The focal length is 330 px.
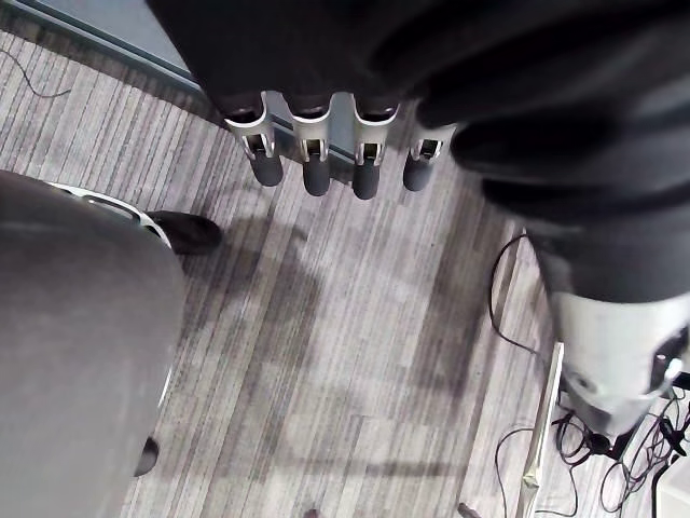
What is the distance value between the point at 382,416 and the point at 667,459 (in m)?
1.276

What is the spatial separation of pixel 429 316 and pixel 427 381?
155 mm

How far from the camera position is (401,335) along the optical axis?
753 mm

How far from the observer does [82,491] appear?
14.5 centimetres

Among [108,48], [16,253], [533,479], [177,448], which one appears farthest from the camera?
[533,479]

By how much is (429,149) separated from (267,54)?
0.259ft

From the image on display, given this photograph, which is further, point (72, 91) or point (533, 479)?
point (533, 479)

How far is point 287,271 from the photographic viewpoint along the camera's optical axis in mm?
644

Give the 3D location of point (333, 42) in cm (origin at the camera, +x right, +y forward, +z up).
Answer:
(-0.4, 6.4, 4.4)

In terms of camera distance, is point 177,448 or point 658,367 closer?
point 658,367

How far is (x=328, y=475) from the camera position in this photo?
27.27 inches

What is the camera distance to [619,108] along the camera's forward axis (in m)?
0.051

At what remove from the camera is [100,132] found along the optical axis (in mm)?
502

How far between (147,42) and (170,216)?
236 mm

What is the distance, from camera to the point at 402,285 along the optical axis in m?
0.751

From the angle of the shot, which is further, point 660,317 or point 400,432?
point 400,432

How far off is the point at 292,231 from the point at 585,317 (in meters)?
0.585

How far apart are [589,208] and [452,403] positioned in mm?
847

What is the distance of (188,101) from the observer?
55.2 cm

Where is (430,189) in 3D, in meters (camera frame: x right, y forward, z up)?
(0.181, 0.776, 0.187)

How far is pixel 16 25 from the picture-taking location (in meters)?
0.426

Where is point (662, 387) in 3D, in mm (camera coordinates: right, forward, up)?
(121, 128, -47)

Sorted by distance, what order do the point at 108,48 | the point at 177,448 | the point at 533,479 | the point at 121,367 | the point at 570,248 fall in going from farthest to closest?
the point at 533,479 → the point at 177,448 → the point at 108,48 → the point at 121,367 → the point at 570,248
